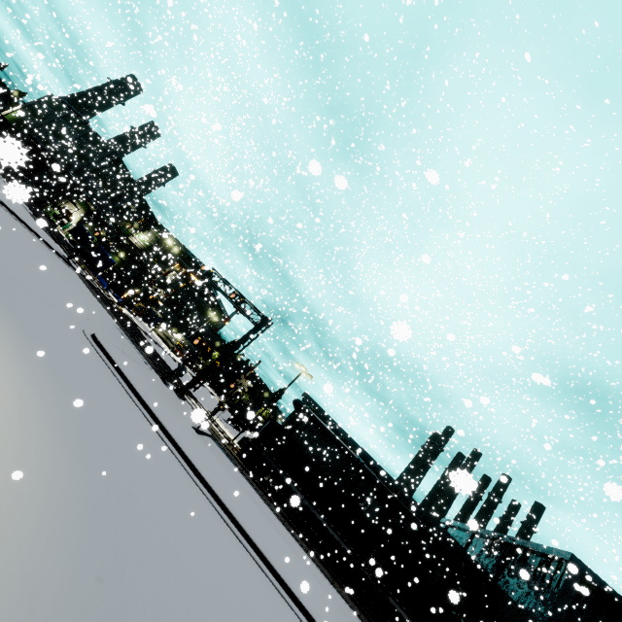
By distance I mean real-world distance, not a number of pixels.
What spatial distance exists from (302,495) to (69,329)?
20.7 meters

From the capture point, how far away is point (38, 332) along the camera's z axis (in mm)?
9789

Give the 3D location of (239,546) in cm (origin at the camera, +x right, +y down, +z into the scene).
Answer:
(-242, 797, 1052)

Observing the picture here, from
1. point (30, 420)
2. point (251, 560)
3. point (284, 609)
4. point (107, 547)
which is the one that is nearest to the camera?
point (107, 547)

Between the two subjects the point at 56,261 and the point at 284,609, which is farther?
the point at 56,261

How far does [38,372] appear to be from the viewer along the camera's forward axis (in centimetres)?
775

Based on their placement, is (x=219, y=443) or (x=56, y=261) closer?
(x=219, y=443)

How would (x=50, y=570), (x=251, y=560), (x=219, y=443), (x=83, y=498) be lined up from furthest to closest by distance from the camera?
(x=219, y=443)
(x=251, y=560)
(x=83, y=498)
(x=50, y=570)

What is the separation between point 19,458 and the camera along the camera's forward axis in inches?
197

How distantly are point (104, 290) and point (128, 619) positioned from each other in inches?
1553

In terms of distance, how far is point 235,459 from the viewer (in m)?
22.3

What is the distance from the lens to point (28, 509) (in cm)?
438

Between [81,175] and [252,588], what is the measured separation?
62.8 meters

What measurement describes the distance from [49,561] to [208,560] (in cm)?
495

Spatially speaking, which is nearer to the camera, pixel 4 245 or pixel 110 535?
pixel 110 535

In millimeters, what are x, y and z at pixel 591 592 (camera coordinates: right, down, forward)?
(25441, 25529, 28219)

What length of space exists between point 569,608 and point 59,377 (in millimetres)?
43153

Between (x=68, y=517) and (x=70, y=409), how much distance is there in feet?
11.8

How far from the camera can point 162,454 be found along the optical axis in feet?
36.2

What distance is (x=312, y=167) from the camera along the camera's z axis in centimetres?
346

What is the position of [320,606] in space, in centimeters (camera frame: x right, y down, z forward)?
(36, 1155, 1214)

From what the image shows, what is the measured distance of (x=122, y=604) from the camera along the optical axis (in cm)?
452

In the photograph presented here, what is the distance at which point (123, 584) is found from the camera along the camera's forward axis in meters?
4.84
